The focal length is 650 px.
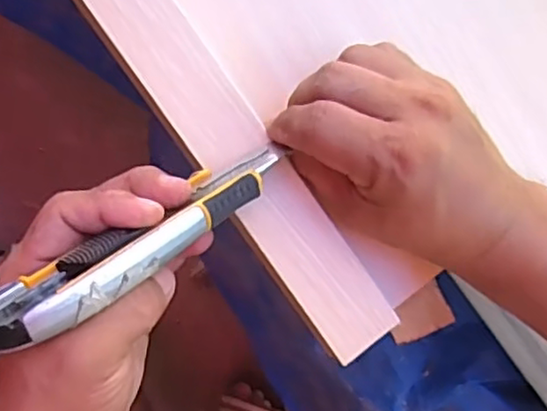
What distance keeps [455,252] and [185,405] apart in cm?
79.7

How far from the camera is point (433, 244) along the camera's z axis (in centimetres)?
31.3

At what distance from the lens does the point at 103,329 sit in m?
0.27

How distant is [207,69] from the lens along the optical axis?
318 mm

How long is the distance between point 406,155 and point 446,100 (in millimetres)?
37

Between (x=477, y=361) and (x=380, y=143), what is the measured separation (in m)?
0.24

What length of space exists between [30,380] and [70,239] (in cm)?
6.0

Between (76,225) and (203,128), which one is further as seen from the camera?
(203,128)

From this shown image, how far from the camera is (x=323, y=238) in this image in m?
0.33

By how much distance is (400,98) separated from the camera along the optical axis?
291 millimetres

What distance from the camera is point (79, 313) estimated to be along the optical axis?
25.6cm

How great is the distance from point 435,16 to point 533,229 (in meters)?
0.13

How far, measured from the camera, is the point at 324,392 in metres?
0.57

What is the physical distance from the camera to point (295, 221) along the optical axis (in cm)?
33.0

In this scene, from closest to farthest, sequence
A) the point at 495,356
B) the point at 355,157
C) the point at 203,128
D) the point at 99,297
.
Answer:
the point at 99,297
the point at 355,157
the point at 203,128
the point at 495,356

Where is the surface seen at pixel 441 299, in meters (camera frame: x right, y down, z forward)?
(0.118, 0.066, 0.463)

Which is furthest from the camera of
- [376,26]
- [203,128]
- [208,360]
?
[208,360]

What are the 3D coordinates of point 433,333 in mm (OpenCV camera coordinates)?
(113, 90, 466)

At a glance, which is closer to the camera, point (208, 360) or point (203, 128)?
point (203, 128)

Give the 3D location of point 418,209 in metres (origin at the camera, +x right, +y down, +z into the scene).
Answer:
(0.064, 0.001, 0.292)

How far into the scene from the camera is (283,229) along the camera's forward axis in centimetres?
32.8

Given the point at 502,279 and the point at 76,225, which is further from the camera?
the point at 502,279

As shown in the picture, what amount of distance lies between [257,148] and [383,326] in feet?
0.37
